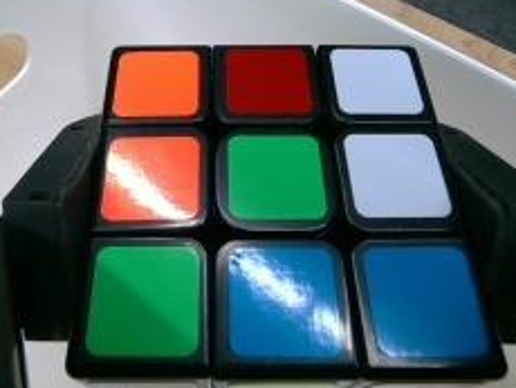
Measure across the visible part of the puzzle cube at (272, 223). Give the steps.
Physical size ~ 6.0 cm
Edge pixels: (90, 223), (465, 223)
Size in pixels = 465 - 90 = 375 px
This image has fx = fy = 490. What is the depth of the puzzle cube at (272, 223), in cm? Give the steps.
Depth = focal length * physical size / size in pixels = 490 * 6.0 / 375 = 7.8 cm
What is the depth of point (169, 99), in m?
0.094
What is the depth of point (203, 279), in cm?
7.3
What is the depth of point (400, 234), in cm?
7.7
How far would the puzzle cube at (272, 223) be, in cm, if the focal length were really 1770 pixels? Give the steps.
Depth = focal length * physical size / size in pixels = 1770 * 6.0 / 375 = 28.3 cm
